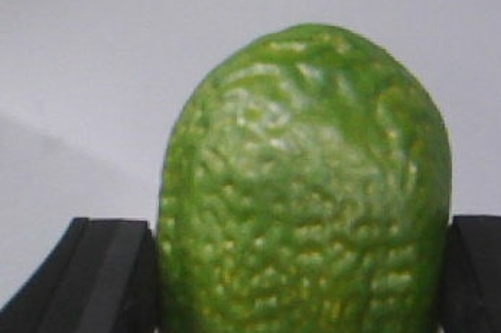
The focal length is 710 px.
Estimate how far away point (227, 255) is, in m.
0.108
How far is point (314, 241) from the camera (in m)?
0.104
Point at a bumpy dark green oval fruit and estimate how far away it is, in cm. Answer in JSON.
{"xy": [308, 167], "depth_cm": 10.3}
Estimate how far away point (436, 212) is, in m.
0.112
